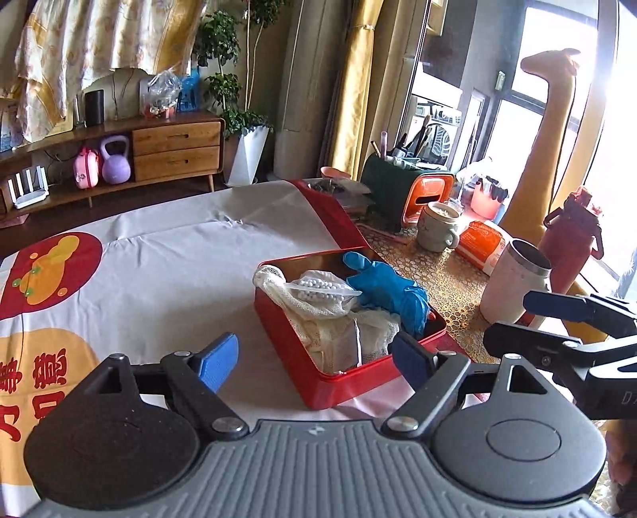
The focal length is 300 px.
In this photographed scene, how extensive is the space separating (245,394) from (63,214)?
5.579ft

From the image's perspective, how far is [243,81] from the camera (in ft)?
4.825

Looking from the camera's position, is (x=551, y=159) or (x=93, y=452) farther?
(x=551, y=159)

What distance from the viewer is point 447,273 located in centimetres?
52.4

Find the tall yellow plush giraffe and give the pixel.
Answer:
[557,132]

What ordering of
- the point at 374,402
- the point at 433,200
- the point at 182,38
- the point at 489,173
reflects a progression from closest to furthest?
the point at 374,402 < the point at 433,200 < the point at 182,38 < the point at 489,173

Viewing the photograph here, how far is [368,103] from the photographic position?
1511 mm

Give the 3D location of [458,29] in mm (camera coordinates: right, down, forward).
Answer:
(1128, -1848, 1588)

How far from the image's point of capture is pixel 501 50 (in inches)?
68.88

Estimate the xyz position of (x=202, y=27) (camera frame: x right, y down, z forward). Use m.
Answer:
(-0.606, -1.267, 1.127)

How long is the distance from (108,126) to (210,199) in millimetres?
1240

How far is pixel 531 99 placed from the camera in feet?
6.008

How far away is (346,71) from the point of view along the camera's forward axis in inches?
52.97

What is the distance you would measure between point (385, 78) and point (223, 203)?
136.0 cm

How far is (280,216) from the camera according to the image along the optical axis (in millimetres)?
538

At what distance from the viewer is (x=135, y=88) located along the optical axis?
127.5 centimetres

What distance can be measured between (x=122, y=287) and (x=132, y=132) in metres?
1.240

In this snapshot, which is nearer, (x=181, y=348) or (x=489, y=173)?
(x=181, y=348)
